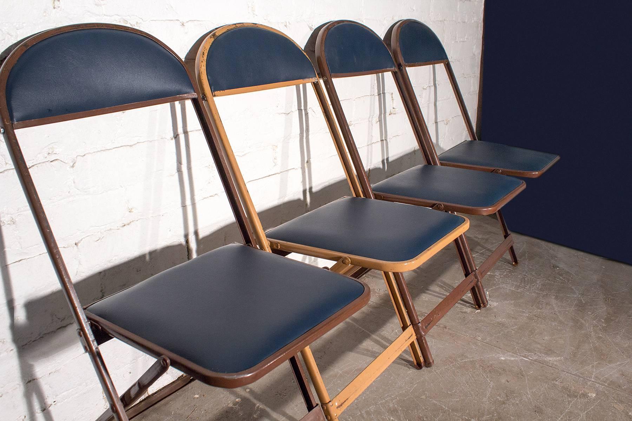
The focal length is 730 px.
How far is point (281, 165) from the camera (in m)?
1.85
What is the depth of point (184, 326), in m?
1.17
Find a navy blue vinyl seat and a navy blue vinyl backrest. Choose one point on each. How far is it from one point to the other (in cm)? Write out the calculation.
Navy blue vinyl seat: pixel (228, 306), depth: about 121.1 cm
Navy blue vinyl backrest: pixel (92, 73), depth: about 131.5 cm
Difference across the image: about 48.3 cm
Depth difference = 131.5 - 121.1 = 10.4 cm
Straight-line distance = sqrt(difference across the image^2 + depth difference^2) = sqrt(48.3^2 + 10.4^2) = 49.4 cm
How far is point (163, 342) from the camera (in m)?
1.15
